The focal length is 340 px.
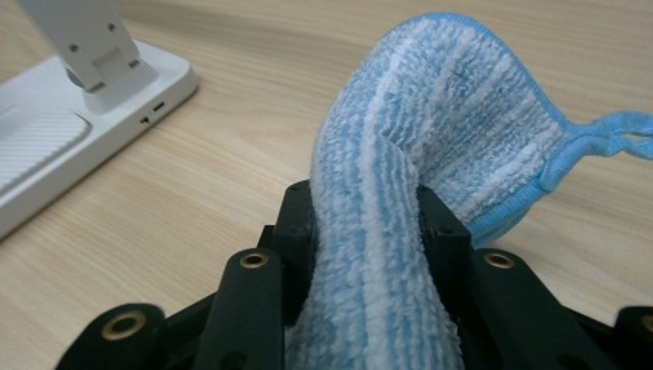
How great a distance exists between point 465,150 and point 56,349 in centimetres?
18.0

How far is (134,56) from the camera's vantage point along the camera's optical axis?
20.6cm

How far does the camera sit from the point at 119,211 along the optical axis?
18.0 centimetres

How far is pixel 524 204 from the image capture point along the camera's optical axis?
0.10 m

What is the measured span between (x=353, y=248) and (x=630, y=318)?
4.9 cm

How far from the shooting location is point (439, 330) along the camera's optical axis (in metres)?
0.06

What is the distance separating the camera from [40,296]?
0.15 meters

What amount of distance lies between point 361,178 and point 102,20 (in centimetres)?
18.8

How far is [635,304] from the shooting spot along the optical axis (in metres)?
0.13

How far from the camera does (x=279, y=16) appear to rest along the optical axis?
290 millimetres

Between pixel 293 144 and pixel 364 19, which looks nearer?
pixel 293 144

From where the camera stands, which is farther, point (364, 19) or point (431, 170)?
point (364, 19)

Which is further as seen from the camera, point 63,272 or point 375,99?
point 63,272

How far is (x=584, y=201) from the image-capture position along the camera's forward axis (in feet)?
0.53

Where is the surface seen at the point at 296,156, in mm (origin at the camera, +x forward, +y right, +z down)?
(194, -17, -16)

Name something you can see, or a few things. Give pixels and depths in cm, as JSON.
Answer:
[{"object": "cloth", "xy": [447, 116], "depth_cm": 9.5}]

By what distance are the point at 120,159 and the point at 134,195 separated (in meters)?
0.03

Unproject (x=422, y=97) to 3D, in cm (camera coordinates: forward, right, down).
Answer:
(9.2, 2.6, -2.4)
